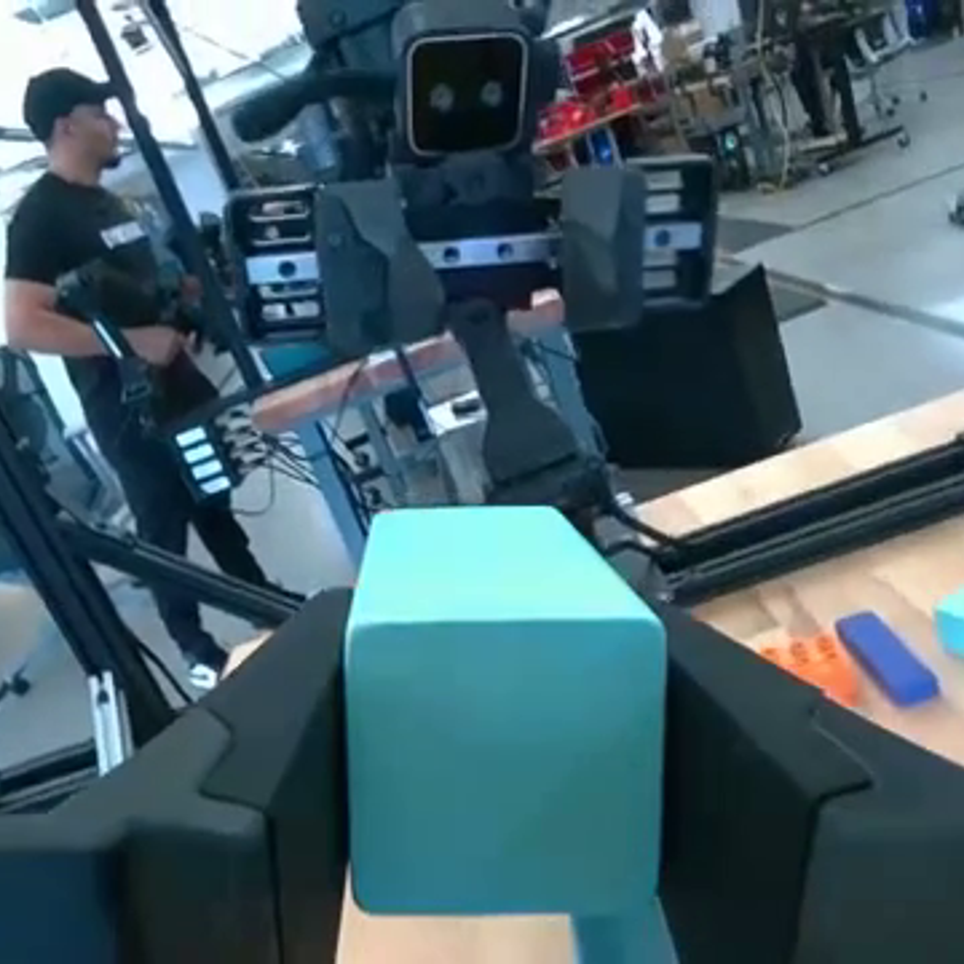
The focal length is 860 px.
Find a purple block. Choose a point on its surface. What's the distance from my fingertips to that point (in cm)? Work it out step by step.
Where the fingertips would meet: pixel (493, 619), depth ≈ 10.9 cm
Purple block: pixel (898, 670), depth ≈ 49.3 cm
Forward = object depth - fingertip depth = 49.3 - 10.9 = 38.4 cm
Right of the fingertips ≈ 27.1 cm
Down from the fingertips ≈ 9.6 cm
Distance = √(forward² + right² + down²) = √(38.4² + 27.1² + 9.6²) = 48.0 cm
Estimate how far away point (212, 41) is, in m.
4.37
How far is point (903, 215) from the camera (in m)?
4.35
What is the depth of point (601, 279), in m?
0.33
